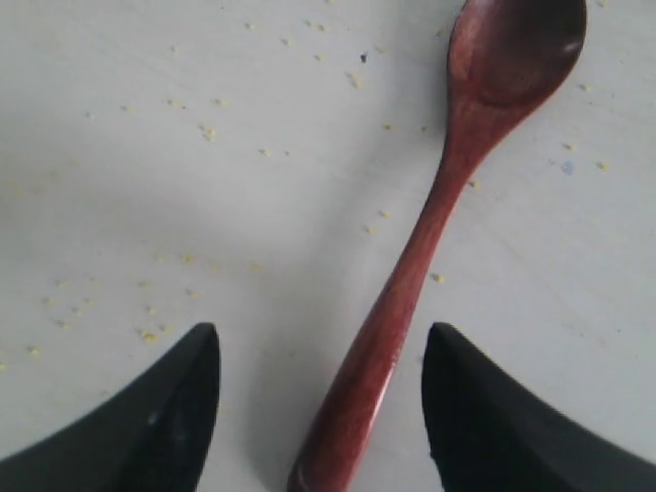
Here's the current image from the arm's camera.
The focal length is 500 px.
Relative to the hand, does the spoon seen at (514,48) fall on the left or right?
Answer:
Right.
What's the range from the camera to the spoon seen at (514,48) in millimeters? Roughly is fine.
Answer:
Approx. 165 millimetres.
